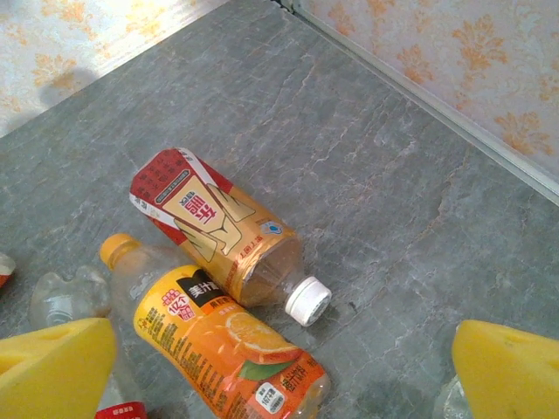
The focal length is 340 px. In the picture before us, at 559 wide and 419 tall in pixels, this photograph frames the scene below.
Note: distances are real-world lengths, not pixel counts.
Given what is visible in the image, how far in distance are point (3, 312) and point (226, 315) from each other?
261mm

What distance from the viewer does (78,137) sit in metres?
0.433

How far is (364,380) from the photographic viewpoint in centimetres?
22.9

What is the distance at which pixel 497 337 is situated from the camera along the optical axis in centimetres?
7.8

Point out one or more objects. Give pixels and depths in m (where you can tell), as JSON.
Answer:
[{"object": "orange juice bottle", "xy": [218, 349], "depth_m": 0.201}, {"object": "red-and-gold bottle", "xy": [224, 227], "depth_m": 0.236}, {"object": "crushed clear bottle", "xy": [66, 297]}]

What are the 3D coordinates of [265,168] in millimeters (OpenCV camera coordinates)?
(-18, -37, 336)

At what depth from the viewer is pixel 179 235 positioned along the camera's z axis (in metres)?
0.251

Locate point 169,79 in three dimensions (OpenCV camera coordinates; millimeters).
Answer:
(-149, -167, 447)

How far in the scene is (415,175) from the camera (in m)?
0.295

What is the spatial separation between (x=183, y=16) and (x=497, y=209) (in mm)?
478

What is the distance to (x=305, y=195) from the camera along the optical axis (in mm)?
311

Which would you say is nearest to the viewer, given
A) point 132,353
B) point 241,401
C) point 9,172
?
point 241,401

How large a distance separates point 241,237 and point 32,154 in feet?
1.226

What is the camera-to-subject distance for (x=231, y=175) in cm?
34.3

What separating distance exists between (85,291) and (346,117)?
0.284 m

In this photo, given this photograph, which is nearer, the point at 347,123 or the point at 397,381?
the point at 397,381

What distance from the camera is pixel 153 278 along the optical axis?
0.235 metres

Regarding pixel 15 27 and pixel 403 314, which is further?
pixel 15 27
